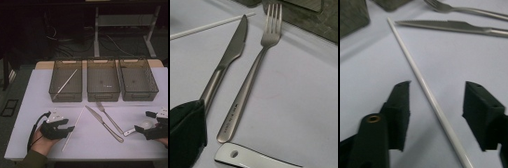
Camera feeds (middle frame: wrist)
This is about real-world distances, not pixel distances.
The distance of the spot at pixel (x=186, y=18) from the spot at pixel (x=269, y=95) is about 238 mm.
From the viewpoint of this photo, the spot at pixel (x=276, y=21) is 275 mm away.
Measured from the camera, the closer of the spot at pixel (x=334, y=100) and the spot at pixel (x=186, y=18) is the spot at pixel (x=334, y=100).
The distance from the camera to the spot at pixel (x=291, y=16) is 262 mm.
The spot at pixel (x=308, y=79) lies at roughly 196 mm from the camera.
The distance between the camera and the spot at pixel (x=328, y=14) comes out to 211 mm.
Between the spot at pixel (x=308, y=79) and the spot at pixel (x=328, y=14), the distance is 76 mm.
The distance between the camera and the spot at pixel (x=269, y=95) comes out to 193 mm.
